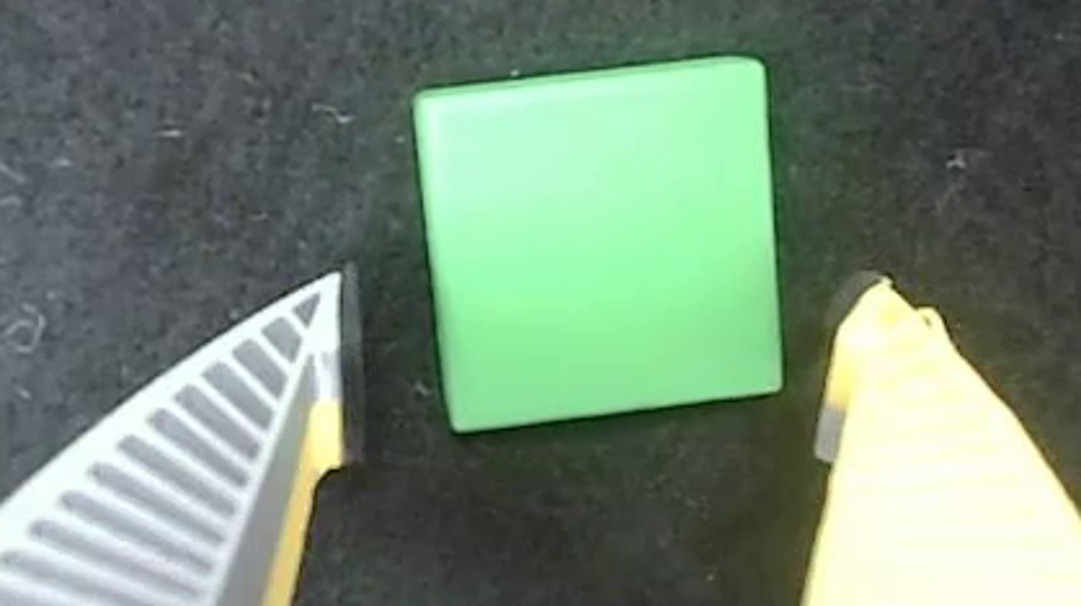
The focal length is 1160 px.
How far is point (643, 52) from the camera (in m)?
0.135
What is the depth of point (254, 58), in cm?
13.2
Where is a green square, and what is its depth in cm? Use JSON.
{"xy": [599, 241], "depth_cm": 12.7}
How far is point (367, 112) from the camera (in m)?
0.134
